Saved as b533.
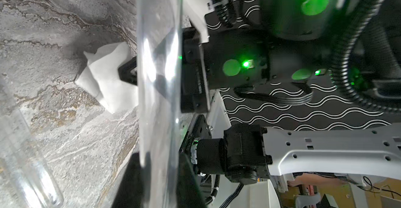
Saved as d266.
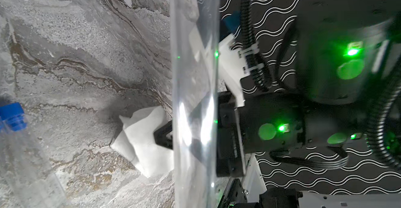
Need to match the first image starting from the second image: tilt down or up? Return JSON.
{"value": "down"}
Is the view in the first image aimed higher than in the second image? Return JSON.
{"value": "no"}
